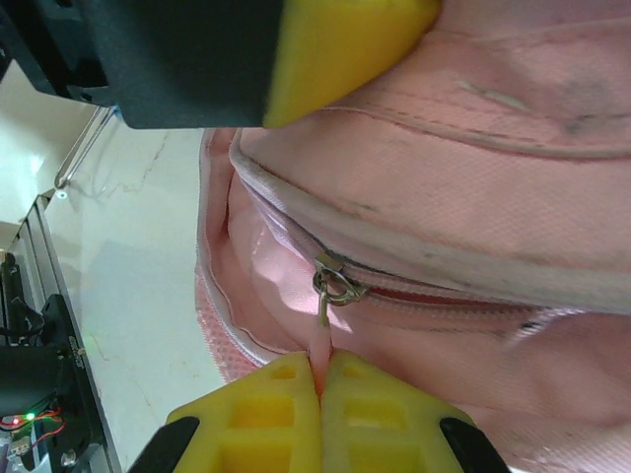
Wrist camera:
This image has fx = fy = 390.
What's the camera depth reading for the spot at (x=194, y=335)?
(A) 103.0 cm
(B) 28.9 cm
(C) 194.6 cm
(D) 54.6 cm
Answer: (B)
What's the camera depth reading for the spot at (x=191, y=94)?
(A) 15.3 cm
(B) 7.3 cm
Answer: (B)
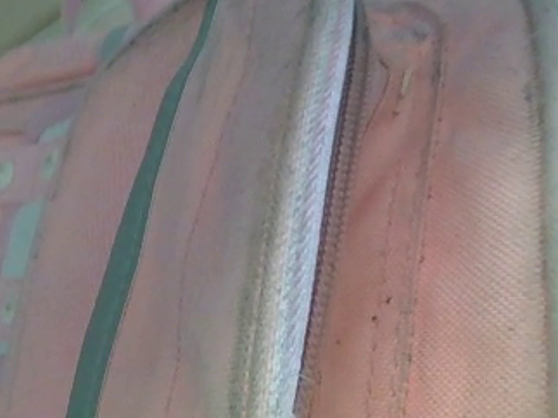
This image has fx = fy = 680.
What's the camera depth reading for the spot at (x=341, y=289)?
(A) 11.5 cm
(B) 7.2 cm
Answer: (A)
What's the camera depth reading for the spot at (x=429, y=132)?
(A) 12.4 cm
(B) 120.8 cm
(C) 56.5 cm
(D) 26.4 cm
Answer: (A)
